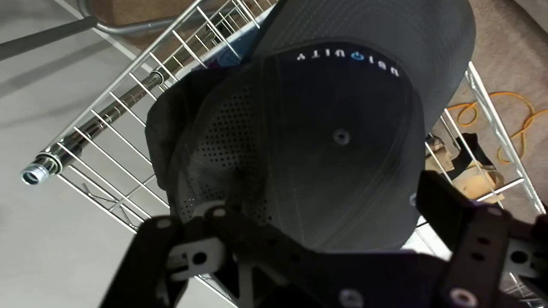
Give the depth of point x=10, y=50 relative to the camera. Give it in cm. 63.6 cm
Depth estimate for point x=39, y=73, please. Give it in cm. 84.8 cm
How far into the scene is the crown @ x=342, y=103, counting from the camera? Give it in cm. 18.8 cm
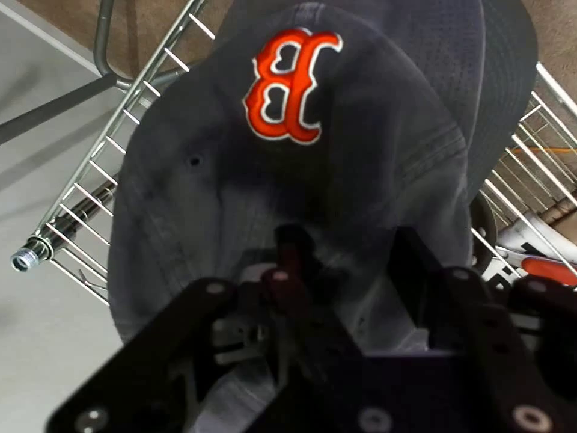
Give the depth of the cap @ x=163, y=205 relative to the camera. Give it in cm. 17.4 cm
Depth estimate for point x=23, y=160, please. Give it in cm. 91.0 cm
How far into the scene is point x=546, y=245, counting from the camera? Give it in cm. 61.7 cm
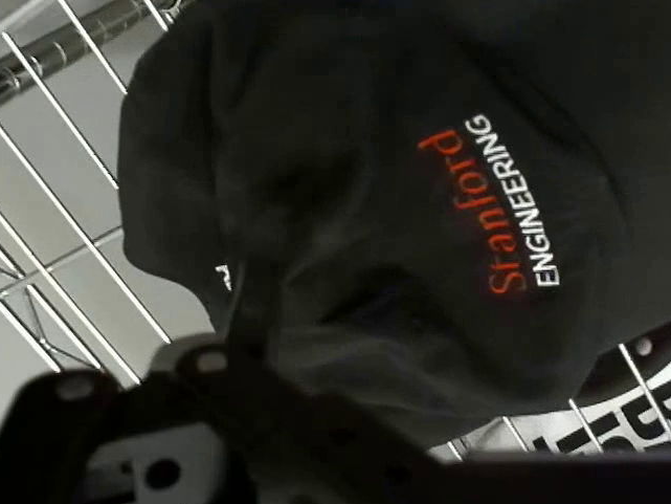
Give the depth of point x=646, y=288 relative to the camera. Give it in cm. 24.9 cm
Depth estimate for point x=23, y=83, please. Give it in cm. 41.0 cm
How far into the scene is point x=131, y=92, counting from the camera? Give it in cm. 27.6 cm
